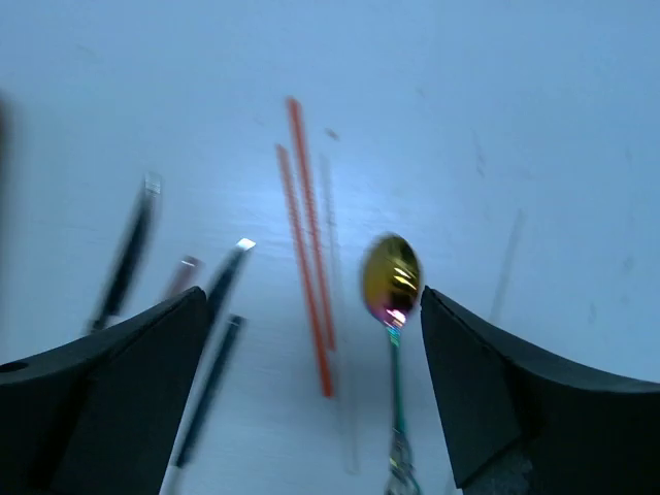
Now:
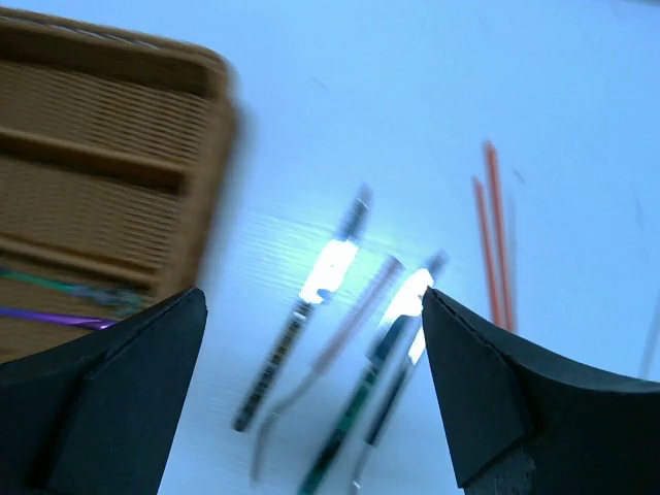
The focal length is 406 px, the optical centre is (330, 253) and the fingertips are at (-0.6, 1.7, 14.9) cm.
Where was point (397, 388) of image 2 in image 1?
[209, 387]
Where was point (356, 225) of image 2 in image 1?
[143, 227]
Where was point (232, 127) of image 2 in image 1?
out of view
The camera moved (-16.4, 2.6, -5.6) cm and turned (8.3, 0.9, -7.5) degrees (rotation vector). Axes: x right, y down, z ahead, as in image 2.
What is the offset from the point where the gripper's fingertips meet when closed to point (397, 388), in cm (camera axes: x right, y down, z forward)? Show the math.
Same point in image 1: (209, 387)
Lens distortion: small
With the camera's turn undone = (209, 387) rotated by (-8.3, -0.9, 7.5) degrees = (173, 438)
Shift in x = 173 - 397 = -224 px
Pixels from centre = 173 - 330 = -157 px
Depth = (focal length * move right - pixels from centre * move ahead) / shift = (406 * (-16.4) - (-157) * (-5.6)) / (-224) = (-6658.4 - 879.2) / (-224) = -7537.6 / (-224) = 33.6 cm
Right of the camera = (x - centre x) * depth / focal length = (397 - 330) * 33.6 / 406 = 5.5 cm
Down from the camera = (y - centre y) * depth / focal length = (388 - 253) * 33.6 / 406 = 11.2 cm
Offset = (right, down, depth) - fingertips = (5.5, 11.2, 33.6) - (-0.6, 1.7, 14.9) = (6.1, 9.5, 18.7) cm
Would the fingertips close on that exact spot? no
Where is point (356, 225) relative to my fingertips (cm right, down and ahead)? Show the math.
Same point in image 1: (143, 227)
Lens distortion: small
With the camera's turn undone = (143, 227) rotated by (-8.3, -0.9, 7.5) degrees = (137, 261)
Shift in x = 137 - 356 = -219 px
Pixels from centre = 137 - 330 = -193 px
Depth = (focal length * move right - pixels from centre * move ahead) / shift = (406 * (-16.4) - (-193) * (-5.6)) / (-219) = (-6658.4 - 1080.8) / (-219) = -7739.2 / (-219) = 35.3 cm
Right of the camera = (x - centre x) * depth / focal length = (356 - 330) * 35.3 / 406 = 2.3 cm
Down from the camera = (y - centre y) * depth / focal length = (225 - 253) * 35.3 / 406 = -2.4 cm
Offset = (right, down, depth) - fingertips = (2.3, -2.4, 35.3) - (-0.6, 1.7, 14.9) = (2.9, -4.1, 20.4) cm
Would the fingertips close on that exact spot? no
